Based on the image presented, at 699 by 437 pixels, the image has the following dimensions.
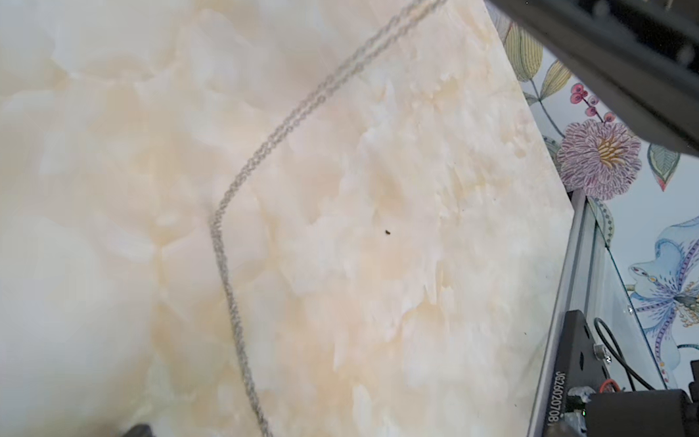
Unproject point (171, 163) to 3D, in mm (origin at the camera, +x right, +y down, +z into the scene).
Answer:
(-50, -15, 125)

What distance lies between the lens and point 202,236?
126mm

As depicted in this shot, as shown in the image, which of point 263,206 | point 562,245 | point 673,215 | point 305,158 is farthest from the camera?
point 673,215

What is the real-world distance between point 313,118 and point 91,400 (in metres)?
0.116

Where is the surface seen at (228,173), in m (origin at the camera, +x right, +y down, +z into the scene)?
(-0.038, -0.014, 0.138)

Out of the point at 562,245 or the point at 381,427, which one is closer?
the point at 381,427

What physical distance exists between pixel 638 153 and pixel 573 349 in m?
0.274

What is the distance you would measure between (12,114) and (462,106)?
256 millimetres

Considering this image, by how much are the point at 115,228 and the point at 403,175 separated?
13.9 cm

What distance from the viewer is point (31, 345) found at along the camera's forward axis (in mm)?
91

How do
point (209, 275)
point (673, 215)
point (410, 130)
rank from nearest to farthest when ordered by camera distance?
point (209, 275)
point (410, 130)
point (673, 215)

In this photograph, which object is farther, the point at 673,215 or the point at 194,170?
the point at 673,215

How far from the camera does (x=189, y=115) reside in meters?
0.133

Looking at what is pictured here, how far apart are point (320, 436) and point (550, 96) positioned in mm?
467

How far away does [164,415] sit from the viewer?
10.7cm

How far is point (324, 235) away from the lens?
16.4cm

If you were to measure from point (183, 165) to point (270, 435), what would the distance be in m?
0.076

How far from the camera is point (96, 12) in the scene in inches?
4.68

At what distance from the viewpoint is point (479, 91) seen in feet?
1.090

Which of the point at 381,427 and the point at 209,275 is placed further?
the point at 381,427

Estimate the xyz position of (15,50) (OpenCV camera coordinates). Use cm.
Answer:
(-7.7, -3.7, 10.2)

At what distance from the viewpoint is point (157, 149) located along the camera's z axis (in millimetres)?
123

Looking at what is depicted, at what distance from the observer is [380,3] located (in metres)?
0.248
